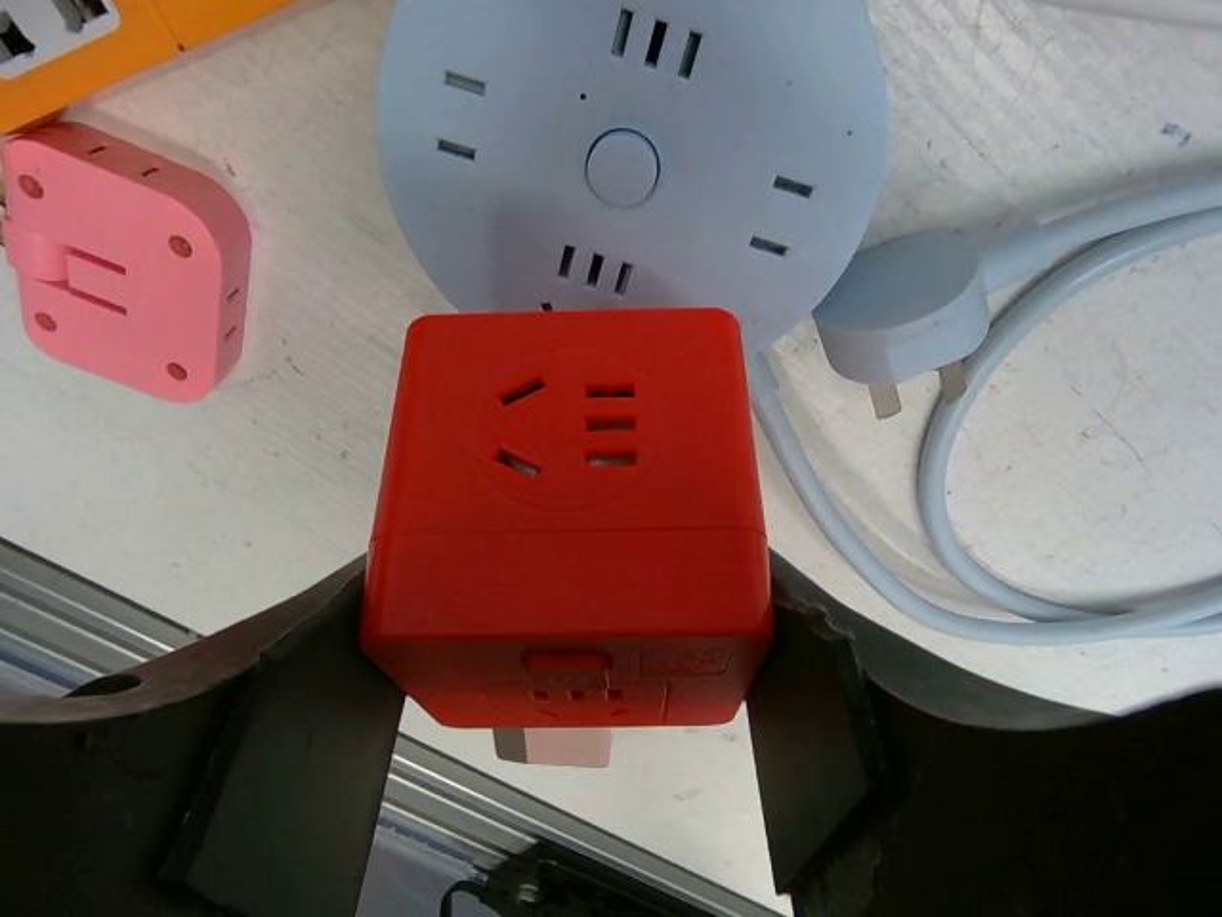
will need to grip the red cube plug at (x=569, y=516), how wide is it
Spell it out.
Two inches.
